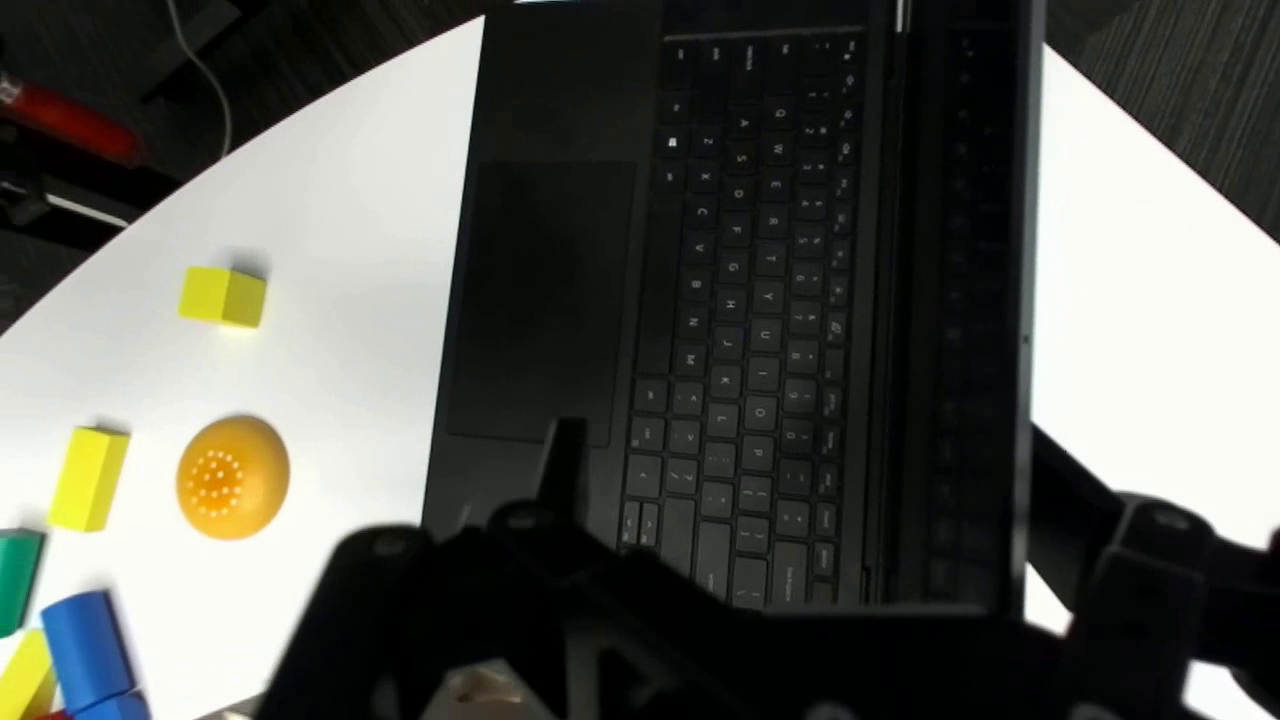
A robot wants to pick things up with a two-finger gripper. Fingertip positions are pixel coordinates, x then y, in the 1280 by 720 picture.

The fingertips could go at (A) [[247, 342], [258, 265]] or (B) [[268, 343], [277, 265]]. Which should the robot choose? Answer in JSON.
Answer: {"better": "A", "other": "slips"}

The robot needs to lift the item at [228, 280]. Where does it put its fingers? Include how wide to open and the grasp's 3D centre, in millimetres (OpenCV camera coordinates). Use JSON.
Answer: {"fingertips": [[222, 360], [242, 246]], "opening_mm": 69, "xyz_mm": [-245, -36, 436]}

